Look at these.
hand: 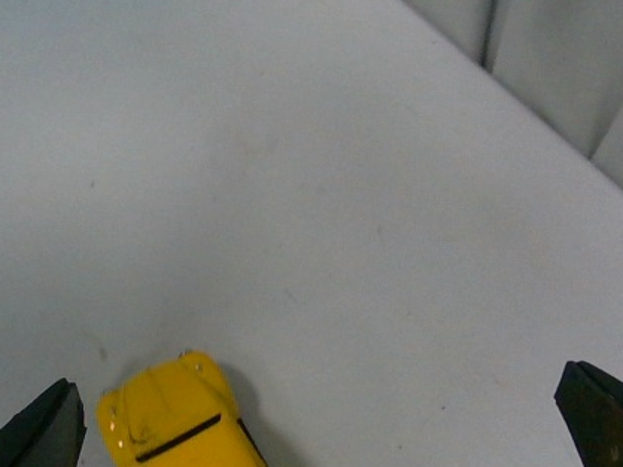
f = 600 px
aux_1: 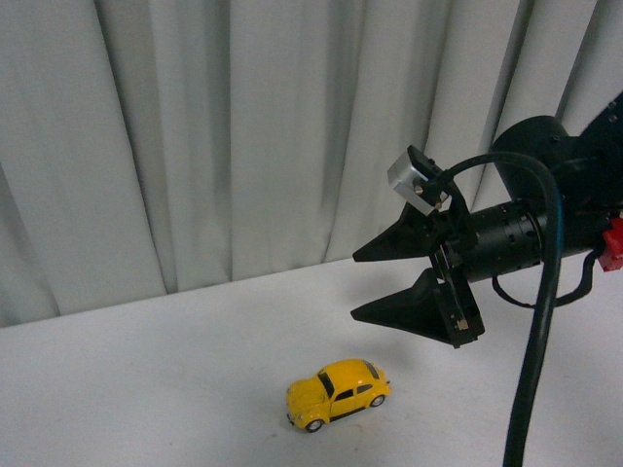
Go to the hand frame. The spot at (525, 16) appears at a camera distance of 31 centimeters.
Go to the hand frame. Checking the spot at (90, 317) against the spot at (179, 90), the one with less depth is the spot at (90, 317).
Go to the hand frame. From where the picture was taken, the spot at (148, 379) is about 20 centimeters away.
